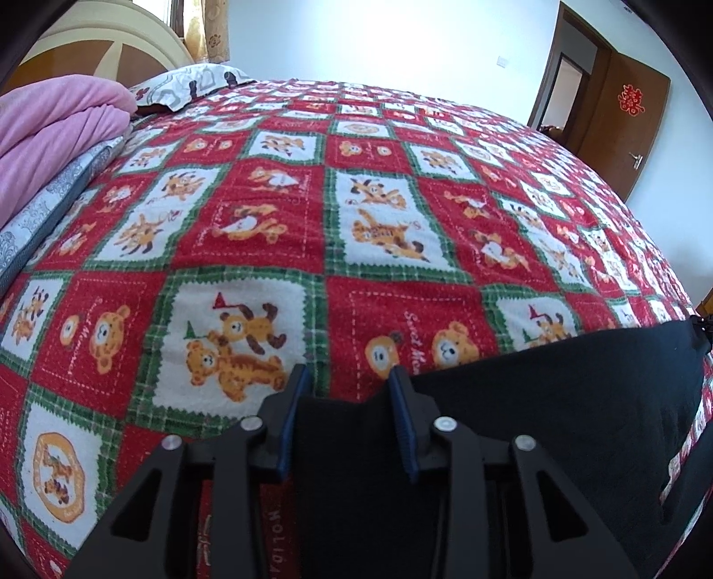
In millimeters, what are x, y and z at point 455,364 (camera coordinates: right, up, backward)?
(53, -30, -125)

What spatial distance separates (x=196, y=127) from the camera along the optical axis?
317mm

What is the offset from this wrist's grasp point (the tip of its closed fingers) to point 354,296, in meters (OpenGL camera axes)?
(0.003, 0.038, -0.012)

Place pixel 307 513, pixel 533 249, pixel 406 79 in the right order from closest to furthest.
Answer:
pixel 307 513
pixel 533 249
pixel 406 79

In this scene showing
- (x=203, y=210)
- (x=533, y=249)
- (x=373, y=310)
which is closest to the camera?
(x=373, y=310)

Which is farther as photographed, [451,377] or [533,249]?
[533,249]

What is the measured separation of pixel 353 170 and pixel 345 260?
138 millimetres

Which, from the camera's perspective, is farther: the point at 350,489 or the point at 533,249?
the point at 533,249

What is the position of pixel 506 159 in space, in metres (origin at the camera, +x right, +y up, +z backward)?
(0.316, 0.289, -0.421)

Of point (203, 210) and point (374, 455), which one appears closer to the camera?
point (374, 455)

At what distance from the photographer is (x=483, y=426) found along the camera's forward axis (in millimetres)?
92

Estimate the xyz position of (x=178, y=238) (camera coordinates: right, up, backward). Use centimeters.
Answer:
(-11.7, 4.5, -15.7)

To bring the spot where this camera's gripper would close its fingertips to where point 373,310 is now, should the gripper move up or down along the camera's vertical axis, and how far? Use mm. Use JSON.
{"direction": "up", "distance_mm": 31}

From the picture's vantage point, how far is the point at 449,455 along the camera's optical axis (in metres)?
0.059

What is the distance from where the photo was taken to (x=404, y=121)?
0.437 m

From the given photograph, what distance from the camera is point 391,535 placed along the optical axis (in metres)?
0.062

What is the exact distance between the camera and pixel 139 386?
95mm

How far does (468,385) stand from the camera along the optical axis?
105mm

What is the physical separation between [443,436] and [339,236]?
0.139 m

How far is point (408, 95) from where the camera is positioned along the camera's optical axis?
78.2 cm

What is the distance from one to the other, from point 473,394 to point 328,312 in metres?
0.077

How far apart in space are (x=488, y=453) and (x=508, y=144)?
2.478 feet

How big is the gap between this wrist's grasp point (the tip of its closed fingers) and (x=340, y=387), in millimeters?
21

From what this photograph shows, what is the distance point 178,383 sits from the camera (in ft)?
0.327

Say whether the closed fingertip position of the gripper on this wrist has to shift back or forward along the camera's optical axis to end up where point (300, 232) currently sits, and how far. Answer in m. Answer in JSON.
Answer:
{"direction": "forward", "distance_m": 0.040}

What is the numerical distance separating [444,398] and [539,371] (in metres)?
0.063

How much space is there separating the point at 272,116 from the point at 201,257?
354 mm
